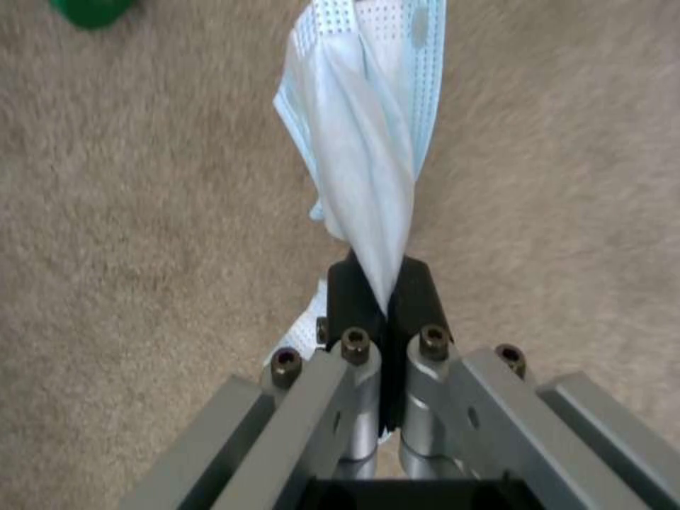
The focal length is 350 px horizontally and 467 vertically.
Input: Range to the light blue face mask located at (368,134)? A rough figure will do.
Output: 11 cm
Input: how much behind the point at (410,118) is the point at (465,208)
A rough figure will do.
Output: 8 cm
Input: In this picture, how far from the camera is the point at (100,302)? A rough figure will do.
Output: 19 cm
